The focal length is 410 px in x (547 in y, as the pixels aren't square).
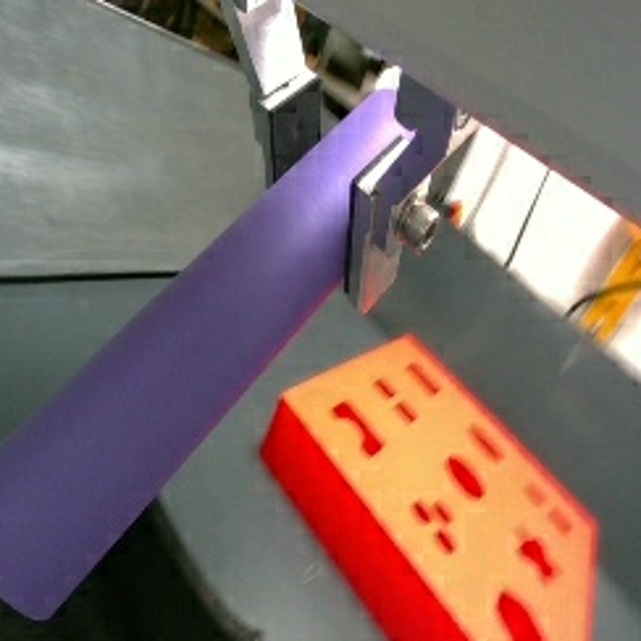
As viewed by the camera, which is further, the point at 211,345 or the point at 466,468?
the point at 466,468

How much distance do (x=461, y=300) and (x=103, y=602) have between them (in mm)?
459

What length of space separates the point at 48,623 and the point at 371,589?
0.18m

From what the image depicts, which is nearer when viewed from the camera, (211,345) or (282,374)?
(211,345)

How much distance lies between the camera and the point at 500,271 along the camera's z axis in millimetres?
512

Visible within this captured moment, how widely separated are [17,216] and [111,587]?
0.24 meters

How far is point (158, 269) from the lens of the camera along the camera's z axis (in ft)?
1.35

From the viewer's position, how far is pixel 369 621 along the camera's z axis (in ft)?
0.89

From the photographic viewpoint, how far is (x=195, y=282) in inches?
4.19

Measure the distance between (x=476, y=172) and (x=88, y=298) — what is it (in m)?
0.52

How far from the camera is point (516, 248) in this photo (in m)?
0.56

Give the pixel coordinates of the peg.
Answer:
(219, 342)

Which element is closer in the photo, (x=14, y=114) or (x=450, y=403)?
(x=14, y=114)

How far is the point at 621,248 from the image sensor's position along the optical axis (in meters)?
0.52

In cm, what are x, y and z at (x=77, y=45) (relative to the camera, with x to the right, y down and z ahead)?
(-22.8, -19.3, 37.6)

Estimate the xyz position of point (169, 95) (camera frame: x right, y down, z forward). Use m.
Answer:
(-0.168, -0.187, 0.450)

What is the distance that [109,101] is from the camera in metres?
0.39

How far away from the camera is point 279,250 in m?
0.11
